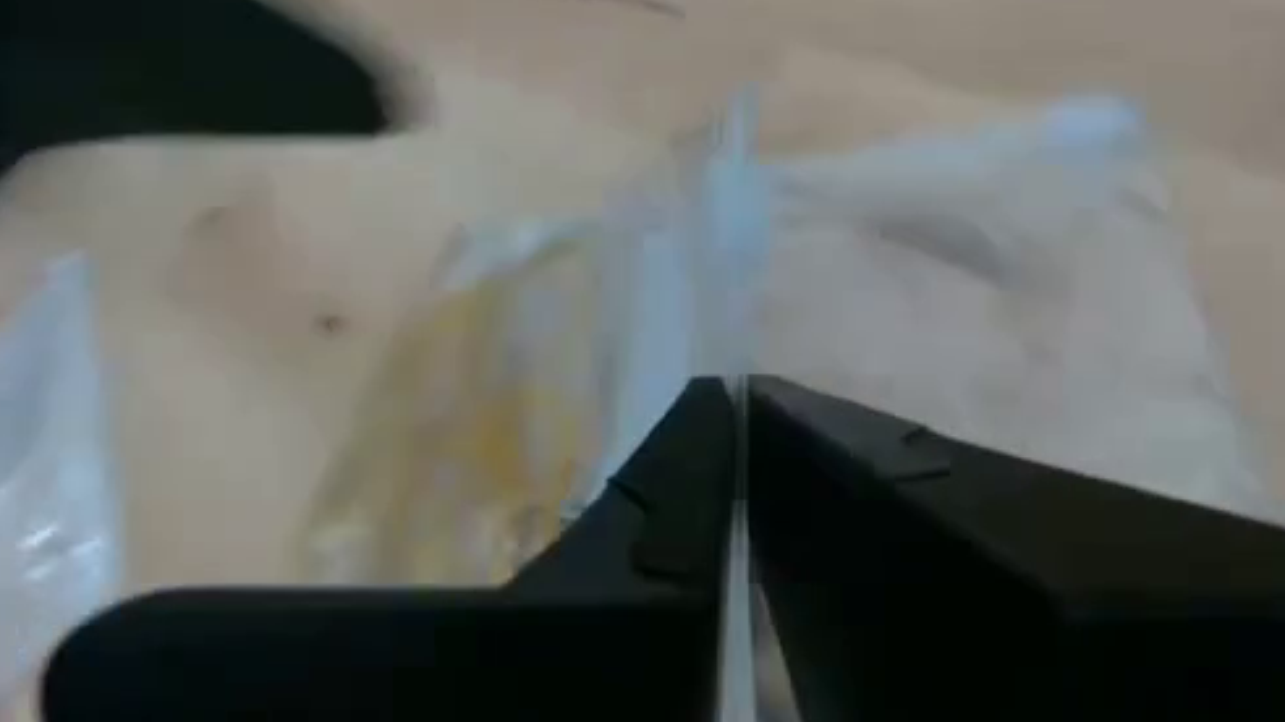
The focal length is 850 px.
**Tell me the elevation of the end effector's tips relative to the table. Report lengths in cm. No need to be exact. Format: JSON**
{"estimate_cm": 6}

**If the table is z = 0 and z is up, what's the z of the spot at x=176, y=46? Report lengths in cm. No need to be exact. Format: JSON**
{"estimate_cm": 12}

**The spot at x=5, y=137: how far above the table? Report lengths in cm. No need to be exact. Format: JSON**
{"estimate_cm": 12}

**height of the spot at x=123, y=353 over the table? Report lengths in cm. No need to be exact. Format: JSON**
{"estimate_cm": 0}

